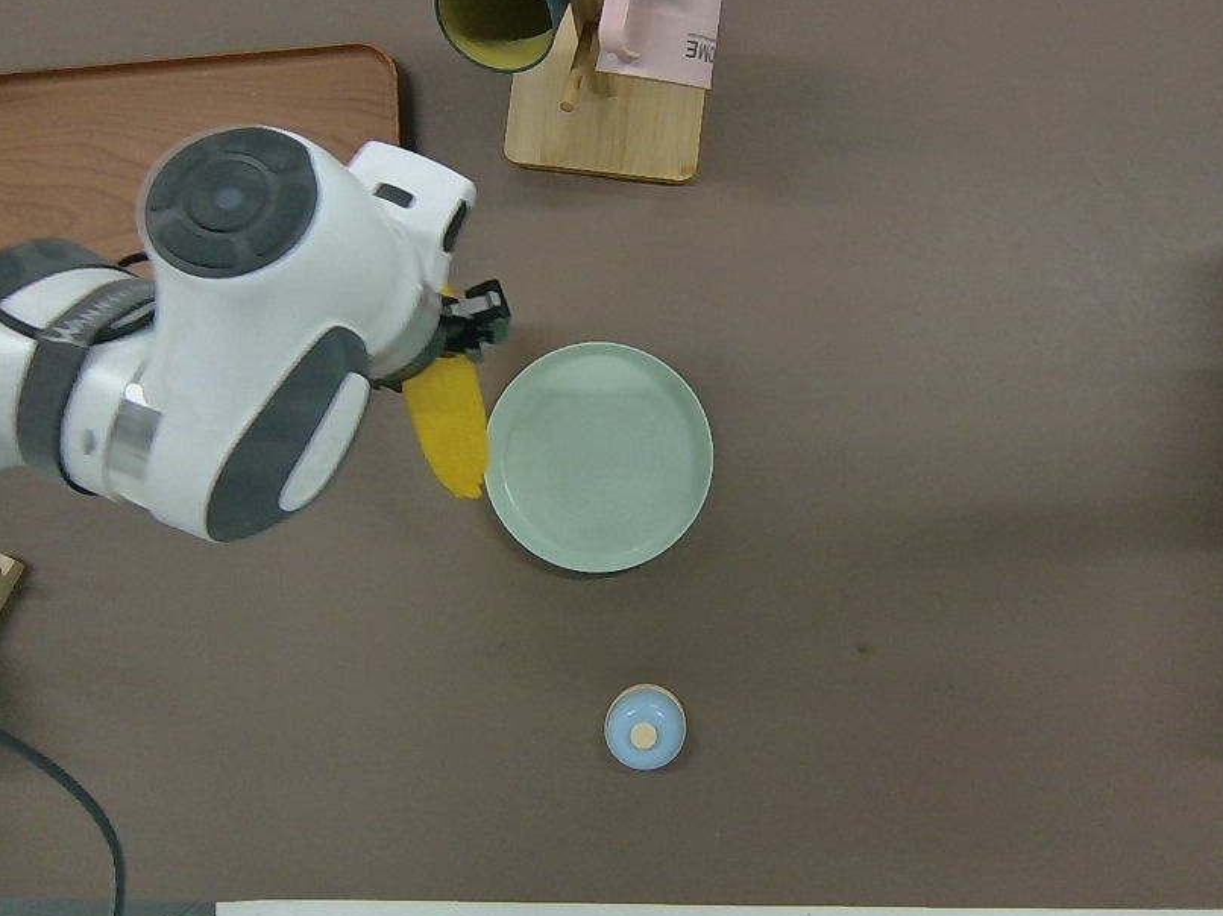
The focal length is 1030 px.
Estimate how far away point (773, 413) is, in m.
0.85
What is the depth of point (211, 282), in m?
0.40
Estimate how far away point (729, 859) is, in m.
0.82
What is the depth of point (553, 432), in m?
0.85
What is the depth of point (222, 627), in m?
0.83
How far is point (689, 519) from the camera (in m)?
0.84
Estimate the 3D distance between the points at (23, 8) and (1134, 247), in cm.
96.5
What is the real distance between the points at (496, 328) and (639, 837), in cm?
42.6
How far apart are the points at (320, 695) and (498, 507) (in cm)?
20.9
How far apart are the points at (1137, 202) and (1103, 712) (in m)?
0.42
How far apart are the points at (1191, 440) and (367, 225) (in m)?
0.69
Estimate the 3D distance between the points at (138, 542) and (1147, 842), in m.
0.84
